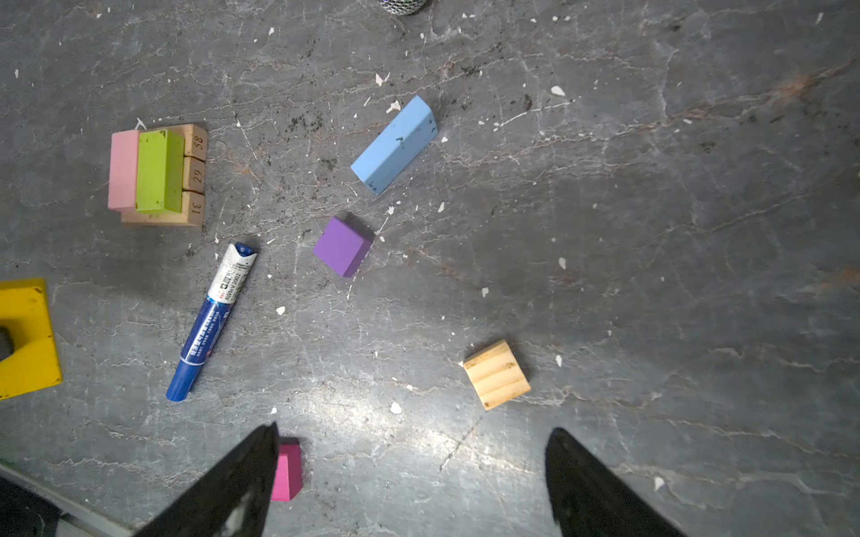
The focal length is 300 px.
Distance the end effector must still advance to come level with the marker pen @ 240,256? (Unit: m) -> The remaining forward travel before the fingers are even with the marker pen @ 240,256 is 0.145 m.
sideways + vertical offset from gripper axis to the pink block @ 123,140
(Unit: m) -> The in-plane displacement from the gripper axis to the pink block @ 123,140 amounts to 0.235 m left and 0.065 m up.
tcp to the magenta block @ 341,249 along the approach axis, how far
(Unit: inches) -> The axial distance from the jaws to the magenta block @ 341,249 is 5.1 in.
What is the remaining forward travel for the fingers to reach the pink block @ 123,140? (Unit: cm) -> In the pointing direction, the distance still to close between the jaws and the pink block @ 123,140 is 20.7 cm.
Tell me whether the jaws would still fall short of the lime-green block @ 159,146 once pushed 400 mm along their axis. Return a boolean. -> False
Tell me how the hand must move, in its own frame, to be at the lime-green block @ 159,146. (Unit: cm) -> Using the gripper's own axes, the move from the fingertips to the lime-green block @ 159,146 is 19.7 cm left, 6.2 cm up and 19.3 cm forward.
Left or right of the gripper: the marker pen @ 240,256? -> Relative to the end effector, the marker pen @ 240,256 falls on the left.
